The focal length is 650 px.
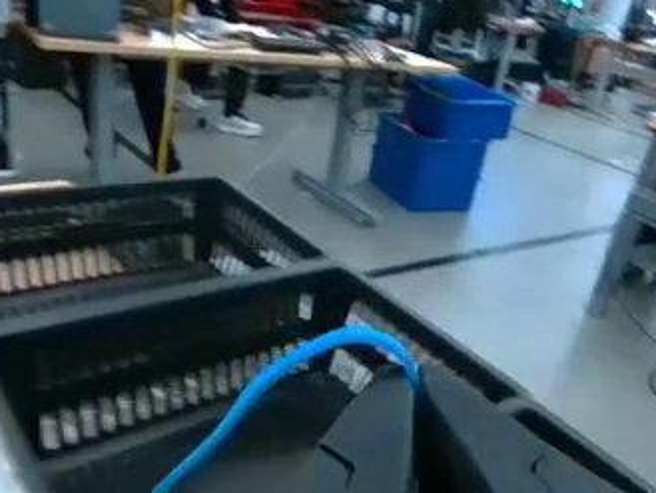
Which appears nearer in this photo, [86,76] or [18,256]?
[18,256]

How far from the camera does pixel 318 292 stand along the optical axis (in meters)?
0.284

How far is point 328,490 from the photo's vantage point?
6.2 cm

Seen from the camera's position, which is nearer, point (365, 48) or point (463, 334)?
point (463, 334)

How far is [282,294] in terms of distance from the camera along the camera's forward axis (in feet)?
0.898

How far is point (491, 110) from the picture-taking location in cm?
329.0

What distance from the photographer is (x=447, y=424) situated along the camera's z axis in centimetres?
8.0

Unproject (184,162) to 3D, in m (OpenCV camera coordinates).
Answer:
(-0.752, -0.436, 3.431)

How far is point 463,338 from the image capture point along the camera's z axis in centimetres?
231.1

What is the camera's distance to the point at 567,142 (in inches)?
201.56

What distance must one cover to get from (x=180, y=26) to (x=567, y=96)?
4.177m

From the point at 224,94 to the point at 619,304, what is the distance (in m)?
2.543

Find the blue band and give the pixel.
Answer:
(246,400)

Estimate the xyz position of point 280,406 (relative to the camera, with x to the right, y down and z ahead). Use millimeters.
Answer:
(-21, 70, 279)

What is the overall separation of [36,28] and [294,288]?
2058mm

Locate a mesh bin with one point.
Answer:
(184,368)

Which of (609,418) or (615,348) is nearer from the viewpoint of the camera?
(609,418)

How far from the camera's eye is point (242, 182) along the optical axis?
3.326m

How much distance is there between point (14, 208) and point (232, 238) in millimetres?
107
